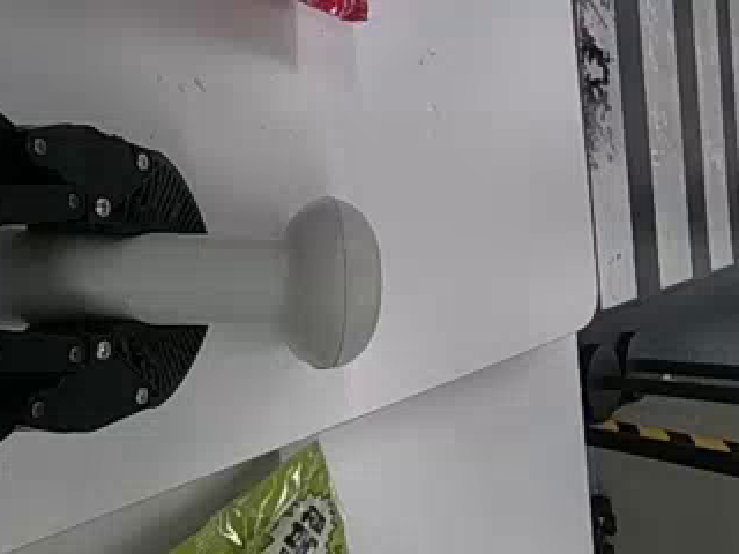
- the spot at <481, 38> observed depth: 37 centimeters
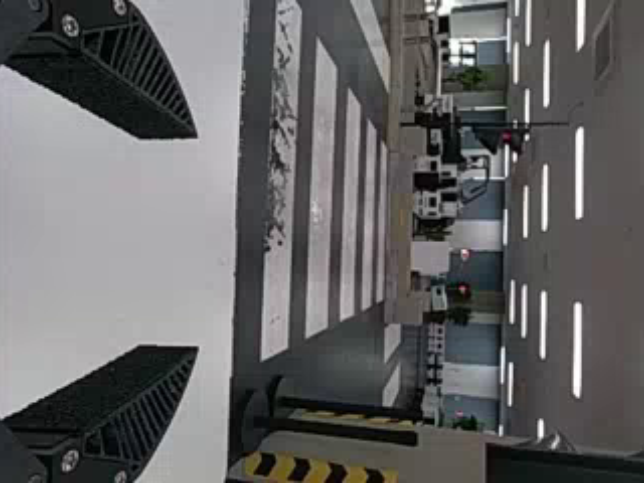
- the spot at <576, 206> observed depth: 577 centimeters
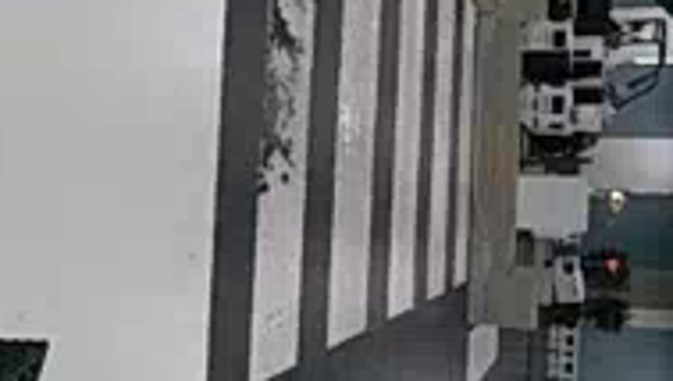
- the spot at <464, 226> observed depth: 618 centimeters
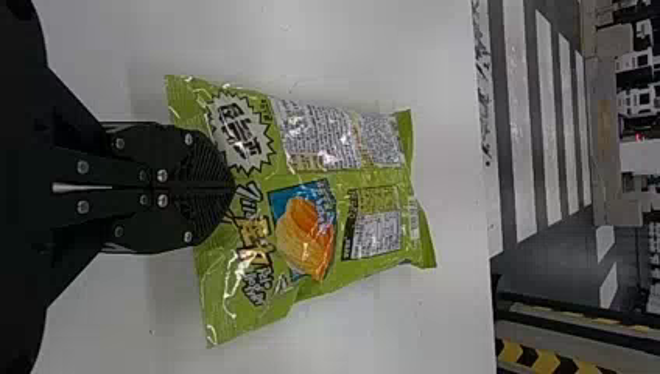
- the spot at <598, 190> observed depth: 524 centimeters
